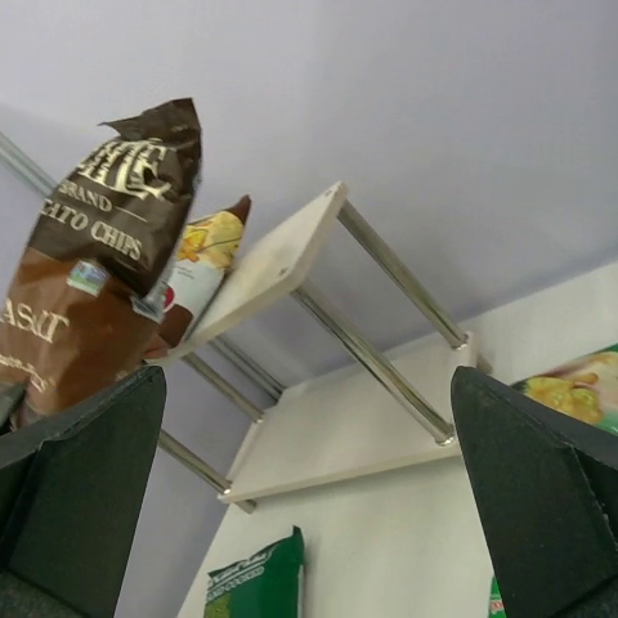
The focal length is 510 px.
Question: Does the brown Chuba bag located at (81, 314) appear to the left or to the right of the green Chuba bag located at (594, 389) in the frame?
Answer: Left

Question: Answer farther or closer: relative to the camera, which way must the green Chuba bag located at (594, 389) move to reach the brown Chuba bag located at (81, 314)?
Answer: Closer

